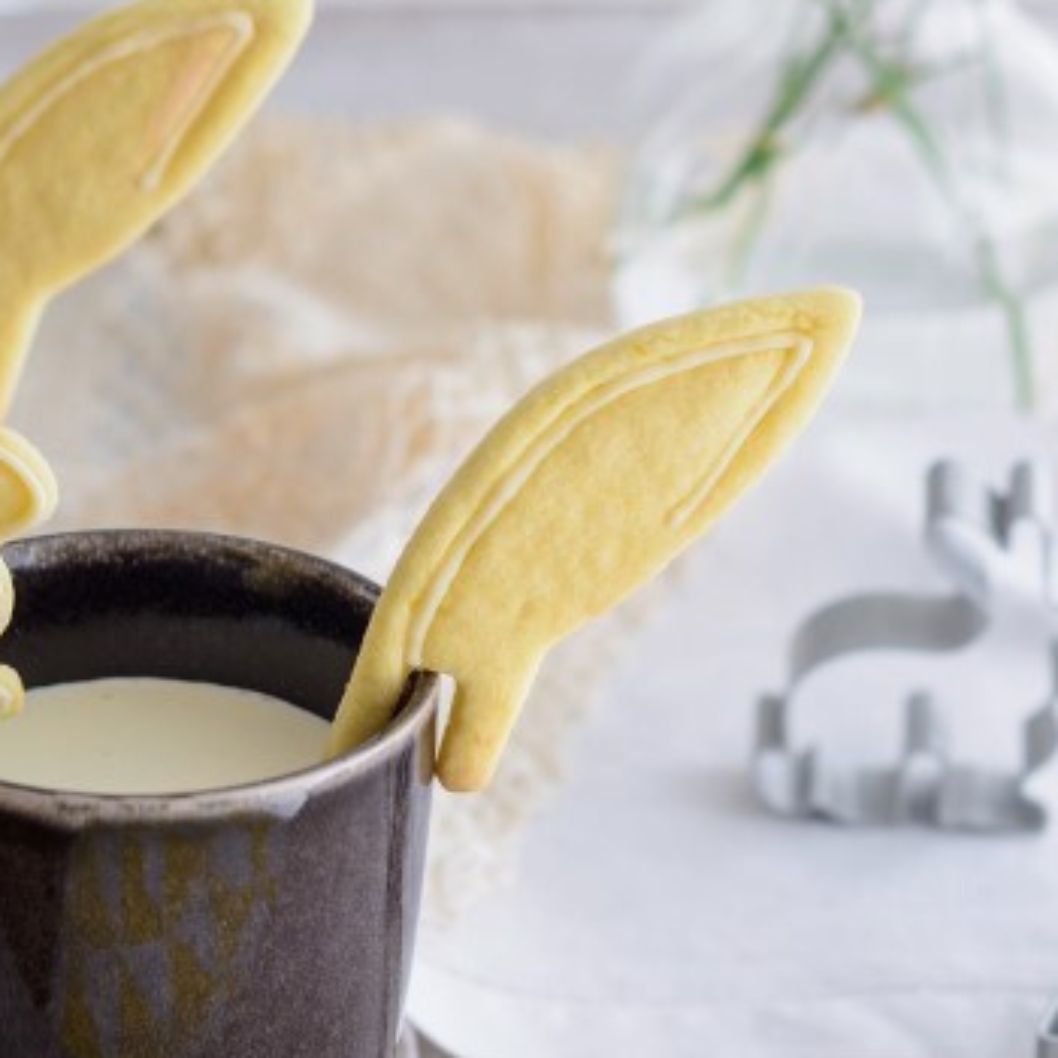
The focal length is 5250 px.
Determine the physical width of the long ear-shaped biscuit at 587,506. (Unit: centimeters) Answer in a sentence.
The breadth of the long ear-shaped biscuit at 587,506 is about 2.9 cm.
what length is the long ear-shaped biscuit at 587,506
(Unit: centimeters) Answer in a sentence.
The maximum extent of the long ear-shaped biscuit at 587,506 is roughly 9.3 cm.
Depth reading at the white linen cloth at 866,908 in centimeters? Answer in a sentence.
In camera coordinates, the white linen cloth at 866,908 has a depth of 84.5 cm.
